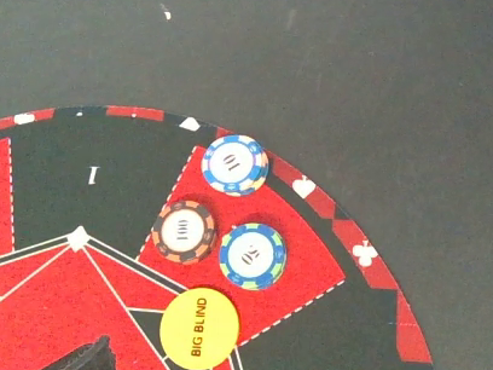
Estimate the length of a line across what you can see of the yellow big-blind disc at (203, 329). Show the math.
Physical size ~ 4.9 cm
Opposite edges: (160, 329), (238, 329)
Apparent size = 238 - 160 = 78 px
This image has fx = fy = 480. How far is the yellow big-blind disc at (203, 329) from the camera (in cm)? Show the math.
Depth = focal length * physical size / apparent size = 480 * 4.9 / 78 = 30.2 cm
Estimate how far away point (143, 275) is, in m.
0.303
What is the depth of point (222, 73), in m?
0.349
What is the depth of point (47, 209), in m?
0.323
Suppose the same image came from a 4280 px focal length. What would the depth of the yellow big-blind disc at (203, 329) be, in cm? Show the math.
Depth = focal length * physical size / apparent size = 4280 * 4.9 / 78 = 268.9 cm
